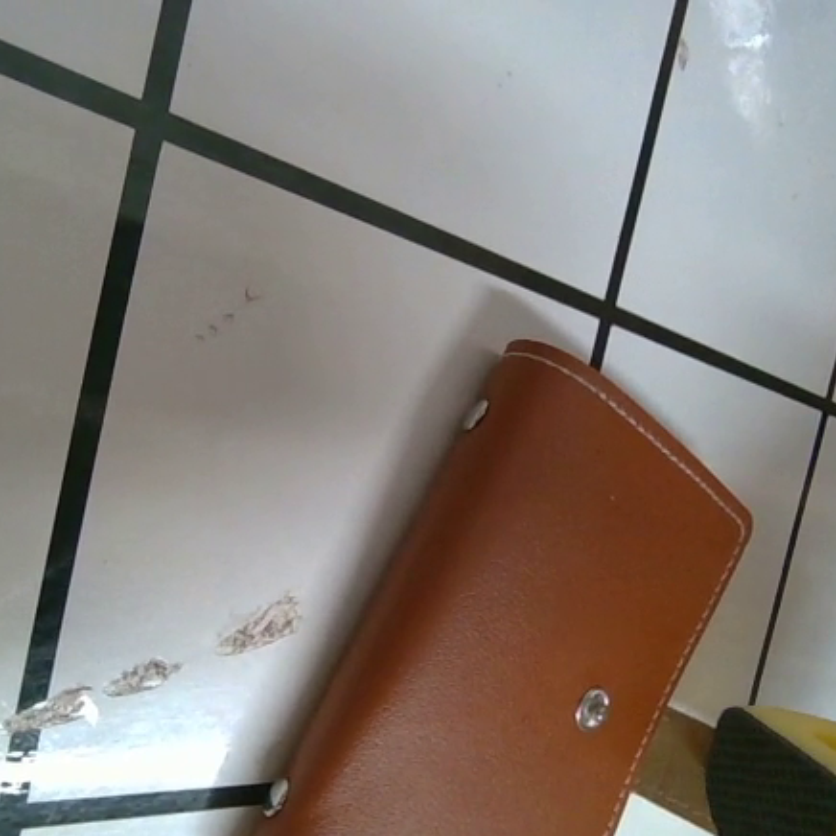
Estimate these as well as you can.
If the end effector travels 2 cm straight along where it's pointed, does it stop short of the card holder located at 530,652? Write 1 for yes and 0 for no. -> 1
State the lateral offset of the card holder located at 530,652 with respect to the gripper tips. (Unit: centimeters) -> right: 3.4
